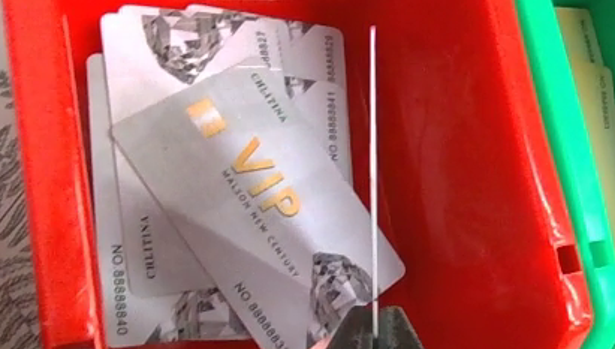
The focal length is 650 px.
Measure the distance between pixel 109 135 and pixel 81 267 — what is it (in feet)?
0.264

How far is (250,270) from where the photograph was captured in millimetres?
191

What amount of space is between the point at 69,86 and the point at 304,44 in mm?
110

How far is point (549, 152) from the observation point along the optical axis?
0.160m

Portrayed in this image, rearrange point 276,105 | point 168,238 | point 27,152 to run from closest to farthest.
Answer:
point 27,152, point 168,238, point 276,105

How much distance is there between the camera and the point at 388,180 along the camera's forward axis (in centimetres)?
22.0

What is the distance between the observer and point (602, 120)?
264 millimetres

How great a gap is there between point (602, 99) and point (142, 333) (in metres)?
0.208

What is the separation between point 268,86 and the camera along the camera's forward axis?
0.212 metres

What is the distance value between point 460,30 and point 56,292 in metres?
0.122

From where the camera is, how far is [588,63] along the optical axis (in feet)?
0.892

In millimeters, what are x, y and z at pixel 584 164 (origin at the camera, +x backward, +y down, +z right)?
(-160, -3, 72)

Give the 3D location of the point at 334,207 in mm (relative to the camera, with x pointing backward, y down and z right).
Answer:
(-206, 11, 9)

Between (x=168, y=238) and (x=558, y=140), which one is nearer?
(x=558, y=140)

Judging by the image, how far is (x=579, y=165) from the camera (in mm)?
160

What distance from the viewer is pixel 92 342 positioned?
116 mm

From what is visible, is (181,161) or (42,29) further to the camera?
(181,161)

